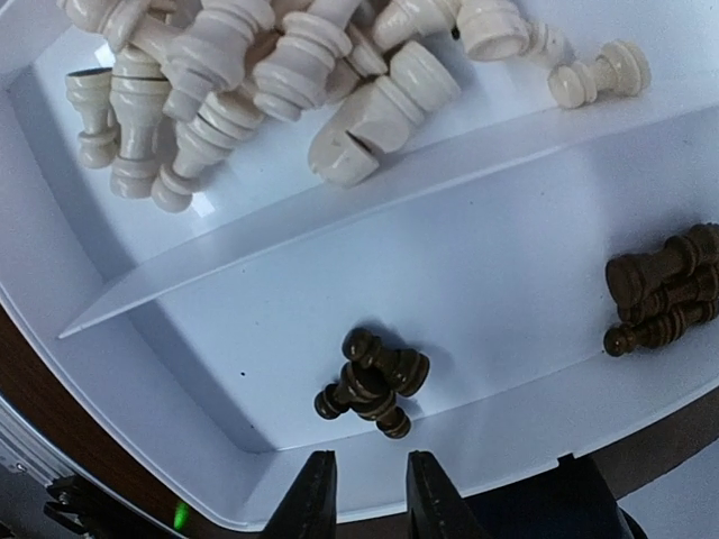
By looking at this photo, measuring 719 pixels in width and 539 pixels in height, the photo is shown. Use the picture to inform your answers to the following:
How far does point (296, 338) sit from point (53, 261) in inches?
3.33

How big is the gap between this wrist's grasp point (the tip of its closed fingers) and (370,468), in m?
0.05

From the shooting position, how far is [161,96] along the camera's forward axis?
0.07 m

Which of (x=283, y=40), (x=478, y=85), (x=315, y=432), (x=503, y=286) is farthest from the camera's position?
(x=315, y=432)

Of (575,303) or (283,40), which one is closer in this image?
(283,40)

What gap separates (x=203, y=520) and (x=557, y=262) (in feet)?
0.87

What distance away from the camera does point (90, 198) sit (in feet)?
0.32

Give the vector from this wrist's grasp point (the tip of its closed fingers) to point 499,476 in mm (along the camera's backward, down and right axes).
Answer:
(-18, 16, 44)

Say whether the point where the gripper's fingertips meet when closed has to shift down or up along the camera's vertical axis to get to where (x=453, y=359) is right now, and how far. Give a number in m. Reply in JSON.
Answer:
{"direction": "up", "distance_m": 0.022}

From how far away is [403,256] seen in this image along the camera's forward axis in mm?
110

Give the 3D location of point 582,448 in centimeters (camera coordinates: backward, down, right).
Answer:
(-10.5, 6.2, 7.4)

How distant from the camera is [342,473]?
134mm

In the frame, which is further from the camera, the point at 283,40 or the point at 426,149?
the point at 426,149

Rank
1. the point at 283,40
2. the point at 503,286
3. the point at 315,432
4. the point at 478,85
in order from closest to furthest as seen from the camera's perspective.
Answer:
the point at 283,40, the point at 478,85, the point at 503,286, the point at 315,432

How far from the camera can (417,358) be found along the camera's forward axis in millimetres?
119

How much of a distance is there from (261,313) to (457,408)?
84 mm

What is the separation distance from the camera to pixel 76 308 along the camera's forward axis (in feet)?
0.31

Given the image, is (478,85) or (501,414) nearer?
(478,85)

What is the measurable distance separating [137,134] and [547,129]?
9.8cm

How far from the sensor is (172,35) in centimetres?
6.6

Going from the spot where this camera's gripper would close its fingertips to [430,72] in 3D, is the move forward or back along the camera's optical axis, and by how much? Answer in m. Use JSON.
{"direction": "back", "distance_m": 0.019}

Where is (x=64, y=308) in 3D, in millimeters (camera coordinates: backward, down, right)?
(-91, 13, -92)

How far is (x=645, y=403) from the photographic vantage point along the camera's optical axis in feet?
0.34

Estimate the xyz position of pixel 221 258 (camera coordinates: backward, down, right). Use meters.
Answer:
(-0.081, -0.002, -0.032)

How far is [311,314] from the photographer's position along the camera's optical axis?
119 mm

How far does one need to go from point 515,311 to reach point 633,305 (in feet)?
0.15
